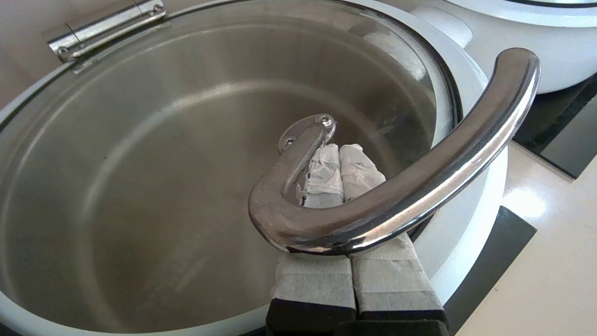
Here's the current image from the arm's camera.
I need to know: is point column 195, row 104 over 90 centimetres from the camera?
No.
If you measured straight from point column 195, row 104 to point column 574, row 241 with a ruler, what would you get? Tell me briefly.
It comes to 42.6 centimetres.
How far is point column 536, row 10 from me, looking through this camera? Tell me briefly.
I'd say 33.5 centimetres.
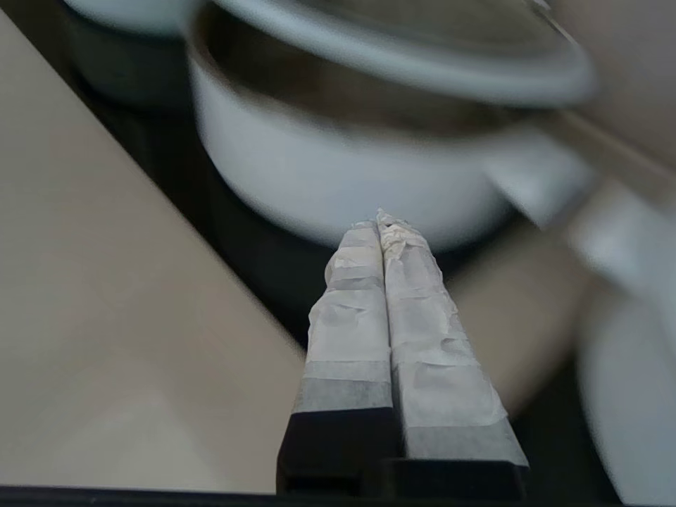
I need to know: is the pot @ column 341, row 184 over 40 centimetres from the camera?
No.
If you measured straight from point column 0, row 27 to the lid @ column 398, row 49 with a ruler, what would you get? Tell me briefly.
It comes to 53.6 centimetres.
How far is the lid @ column 398, row 49 from me, looking through this camera? Tell me briefly.
I'd say 25.8 centimetres.
